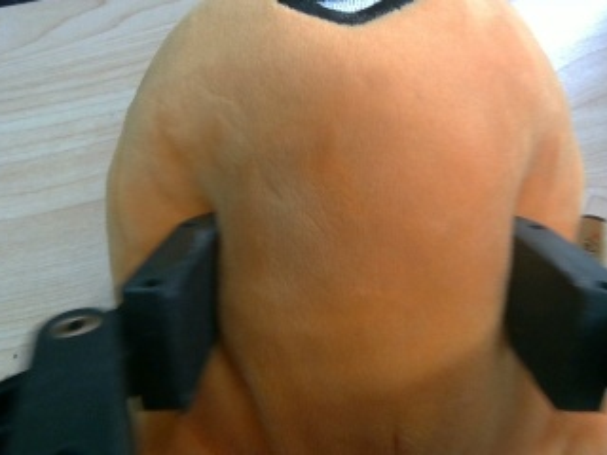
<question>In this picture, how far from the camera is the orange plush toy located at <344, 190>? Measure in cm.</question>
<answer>7.7</answer>
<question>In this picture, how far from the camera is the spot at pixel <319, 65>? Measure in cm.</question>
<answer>8.1</answer>
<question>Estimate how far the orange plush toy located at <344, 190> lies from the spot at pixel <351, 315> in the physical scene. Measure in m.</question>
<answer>0.024</answer>
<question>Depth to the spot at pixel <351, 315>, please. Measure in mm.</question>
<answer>78</answer>
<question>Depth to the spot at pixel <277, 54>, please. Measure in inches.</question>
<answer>3.3</answer>
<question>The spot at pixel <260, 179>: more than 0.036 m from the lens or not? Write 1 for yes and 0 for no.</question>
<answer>1</answer>
